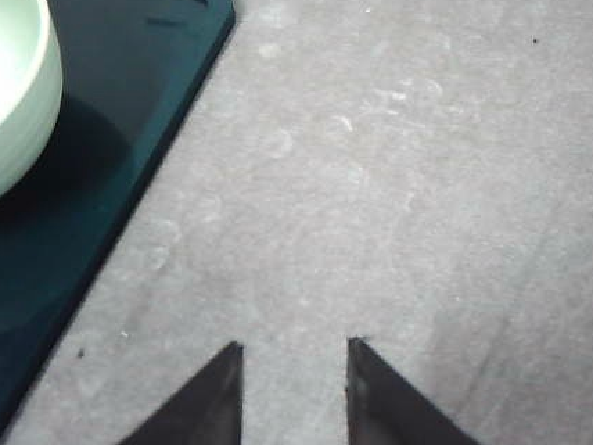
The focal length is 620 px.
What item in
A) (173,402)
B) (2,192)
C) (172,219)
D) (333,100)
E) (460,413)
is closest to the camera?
(173,402)

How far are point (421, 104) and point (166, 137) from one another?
11.3 centimetres

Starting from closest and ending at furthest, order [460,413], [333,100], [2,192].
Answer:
[460,413] → [2,192] → [333,100]

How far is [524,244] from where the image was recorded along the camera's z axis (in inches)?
9.44

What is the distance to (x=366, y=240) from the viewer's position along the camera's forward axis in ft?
0.810

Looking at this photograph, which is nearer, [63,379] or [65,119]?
[63,379]

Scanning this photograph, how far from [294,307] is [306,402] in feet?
0.116

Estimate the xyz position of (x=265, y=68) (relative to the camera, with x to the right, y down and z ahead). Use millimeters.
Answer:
(-15, -73, 295)

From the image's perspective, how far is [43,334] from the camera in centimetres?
23.3

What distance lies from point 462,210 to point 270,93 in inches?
4.02

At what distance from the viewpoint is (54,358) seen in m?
0.236

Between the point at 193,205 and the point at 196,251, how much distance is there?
0.022 metres

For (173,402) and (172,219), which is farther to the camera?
(172,219)

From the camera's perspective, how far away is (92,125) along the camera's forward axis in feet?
0.930

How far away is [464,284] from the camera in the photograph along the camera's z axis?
234 mm

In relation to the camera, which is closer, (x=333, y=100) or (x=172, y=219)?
(x=172, y=219)

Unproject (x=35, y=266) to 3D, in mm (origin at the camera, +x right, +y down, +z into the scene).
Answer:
(-104, 18, 251)

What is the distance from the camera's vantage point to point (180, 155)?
10.83 inches

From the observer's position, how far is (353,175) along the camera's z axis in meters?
0.262

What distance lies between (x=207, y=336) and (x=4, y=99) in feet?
0.472

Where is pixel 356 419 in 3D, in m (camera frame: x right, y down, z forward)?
(0.010, 0.033, 0.107)

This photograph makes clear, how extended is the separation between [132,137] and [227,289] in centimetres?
8.6

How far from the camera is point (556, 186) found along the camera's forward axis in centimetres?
25.0
